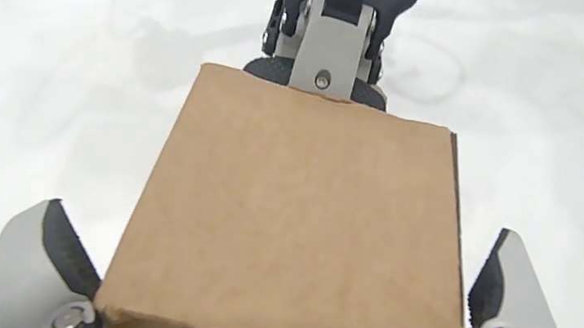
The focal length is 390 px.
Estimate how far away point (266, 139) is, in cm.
10.3
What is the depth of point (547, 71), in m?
0.292
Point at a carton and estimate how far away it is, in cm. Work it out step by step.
Location: (302, 234)
Edge pixels: (137, 206), (462, 296)
Apparent span = sqrt((462 - 137)^2 + (296 - 206)^2) = 337 px
Physical span: about 7.7 cm
Distance = focal length * physical span / apparent span = 390 * 7.7 / 337 = 8.9 cm
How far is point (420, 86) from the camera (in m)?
0.256
